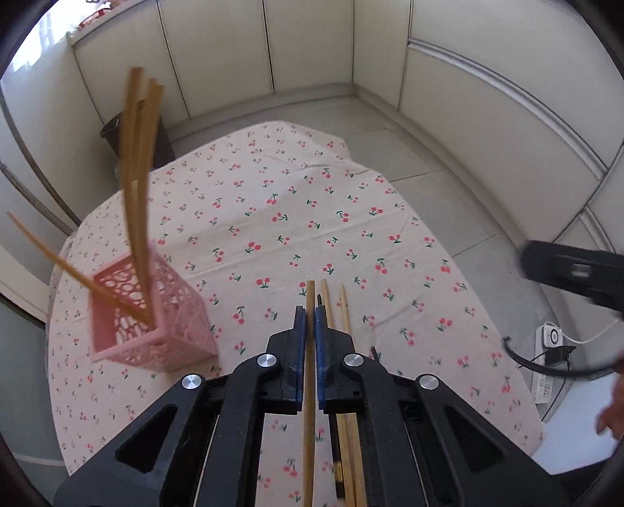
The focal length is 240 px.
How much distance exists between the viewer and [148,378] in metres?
0.182

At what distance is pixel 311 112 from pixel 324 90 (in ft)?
0.611

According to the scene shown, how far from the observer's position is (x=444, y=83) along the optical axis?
1.684ft

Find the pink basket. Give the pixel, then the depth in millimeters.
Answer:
(155, 331), 115 millimeters

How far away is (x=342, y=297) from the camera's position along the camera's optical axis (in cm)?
22.5

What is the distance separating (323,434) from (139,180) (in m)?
0.223

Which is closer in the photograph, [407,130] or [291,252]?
[291,252]

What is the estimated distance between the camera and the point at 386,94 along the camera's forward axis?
0.806m

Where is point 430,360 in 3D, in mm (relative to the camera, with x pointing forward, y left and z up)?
(187, -109, -98)

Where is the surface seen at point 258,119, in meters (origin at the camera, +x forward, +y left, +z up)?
(0.943, 0.240, 0.606)

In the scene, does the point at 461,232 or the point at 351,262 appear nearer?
the point at 351,262

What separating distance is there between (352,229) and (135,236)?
21.6 centimetres

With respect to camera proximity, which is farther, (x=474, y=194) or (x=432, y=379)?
(x=474, y=194)

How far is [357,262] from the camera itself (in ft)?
0.807

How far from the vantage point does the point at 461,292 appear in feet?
0.720

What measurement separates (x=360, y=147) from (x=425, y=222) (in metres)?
0.377

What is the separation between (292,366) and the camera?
0.255ft

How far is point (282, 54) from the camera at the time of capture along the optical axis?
759mm
